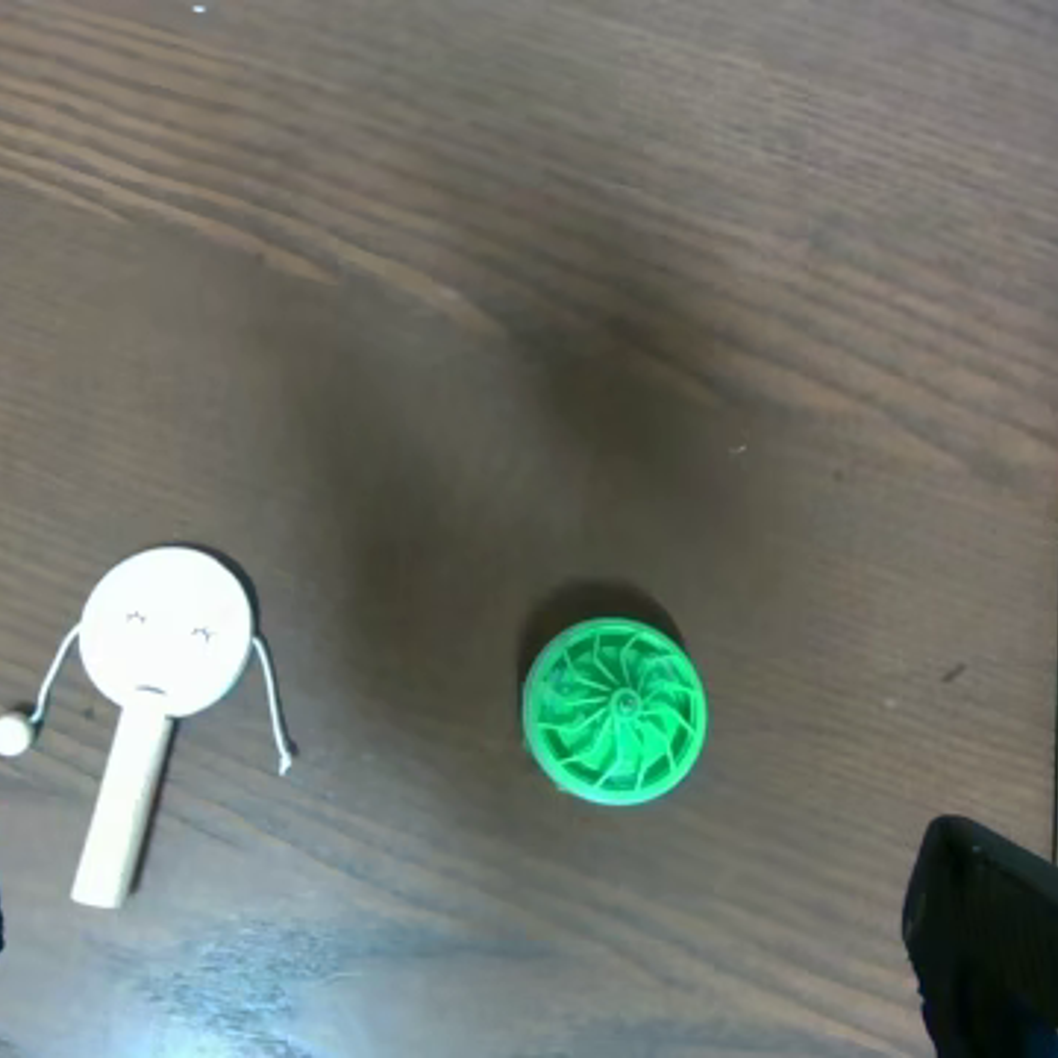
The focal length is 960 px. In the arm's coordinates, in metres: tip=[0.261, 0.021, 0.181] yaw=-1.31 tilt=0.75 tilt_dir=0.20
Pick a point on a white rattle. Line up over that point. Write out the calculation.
White rattle: pixel (168, 636)
Where the gripper would land: (393, 834)
Error right in the image: about -0.068 m
Error up in the image: about 0.055 m
Image right, in the arm's axes = (cos(yaw), sin(yaw)) = (cos(-1.31), sin(-1.31)) = (0.258, -0.966)
Image up, in the arm's axes = (-sin(yaw), cos(yaw)) = (0.966, 0.258)
Move = error right * image right + error up * image up = -0.068 * (0.258, -0.966) + 0.055 * (0.966, 0.258) = (0.036, 0.080) m
Goal = tip + move = (0.261, 0.021) + (0.036, 0.080) = (0.297, 0.101) m
Length of the move = sqrt(0.036^2 + 0.080^2) = 0.088 m
Lined up before moving (within 0.02 m)? 0.088 >= 0.02, so no
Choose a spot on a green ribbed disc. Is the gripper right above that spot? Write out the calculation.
Green ribbed disc: pixel (612, 686)
Where the gripper would land: (393, 834)
Error right in the image: about 0.060 m
Error up in the image: about 0.041 m
Image right, in the arm's axes = (cos(yaw), sin(yaw)) = (cos(-1.31), sin(-1.31)) = (0.258, -0.966)
Image up, in the arm's axes = (-sin(yaw), cos(yaw)) = (0.966, 0.258)
Move = error right * image right + error up * image up = 0.060 * (0.258, -0.966) + 0.041 * (0.966, 0.258) = (0.055, -0.047) m
Goal = tip + move = (0.261, 0.021) + (0.055, -0.047) = (0.316, -0.026) m
Length of the move = sqrt(0.055^2 + (-0.047)^2) = 0.072 m
Lined up (within 0.02 m)? 0.072 >= 0.02, so no
